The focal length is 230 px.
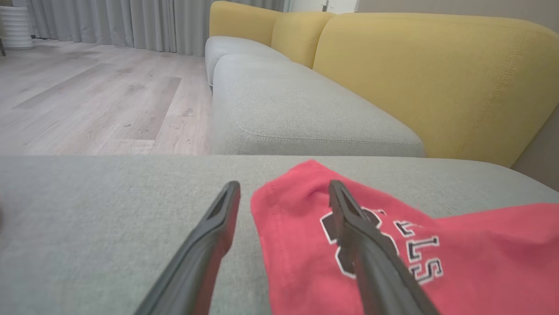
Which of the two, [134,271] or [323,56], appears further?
[323,56]

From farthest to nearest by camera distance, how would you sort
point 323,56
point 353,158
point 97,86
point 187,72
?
point 187,72 > point 97,86 > point 323,56 > point 353,158

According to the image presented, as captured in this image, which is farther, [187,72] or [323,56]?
[187,72]

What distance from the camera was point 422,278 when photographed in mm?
107

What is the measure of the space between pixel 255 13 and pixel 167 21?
4.334ft

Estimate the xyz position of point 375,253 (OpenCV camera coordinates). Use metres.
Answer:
(0.029, 0.029, 0.067)

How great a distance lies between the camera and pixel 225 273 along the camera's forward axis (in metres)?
0.149

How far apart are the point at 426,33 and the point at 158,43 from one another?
10.579 feet

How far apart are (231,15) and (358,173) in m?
2.577

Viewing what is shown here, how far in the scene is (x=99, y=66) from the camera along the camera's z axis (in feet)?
6.370

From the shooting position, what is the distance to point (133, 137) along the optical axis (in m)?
1.030

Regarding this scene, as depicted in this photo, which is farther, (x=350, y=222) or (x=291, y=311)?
(x=291, y=311)

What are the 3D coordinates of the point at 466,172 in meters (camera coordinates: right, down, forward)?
(0.329, 0.026, 0.386)

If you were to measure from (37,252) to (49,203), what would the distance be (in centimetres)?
5.7

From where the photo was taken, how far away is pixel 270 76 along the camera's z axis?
83.3cm

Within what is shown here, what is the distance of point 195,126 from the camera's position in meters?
1.225

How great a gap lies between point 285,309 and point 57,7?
400.5 centimetres

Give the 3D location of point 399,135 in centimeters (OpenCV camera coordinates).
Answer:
(31.6, -5.7, 59.7)

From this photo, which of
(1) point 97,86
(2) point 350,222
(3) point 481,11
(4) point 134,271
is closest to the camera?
(2) point 350,222

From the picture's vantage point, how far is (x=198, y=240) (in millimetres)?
73

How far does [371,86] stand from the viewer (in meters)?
0.940

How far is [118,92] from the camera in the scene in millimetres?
1489

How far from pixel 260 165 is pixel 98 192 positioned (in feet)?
0.558
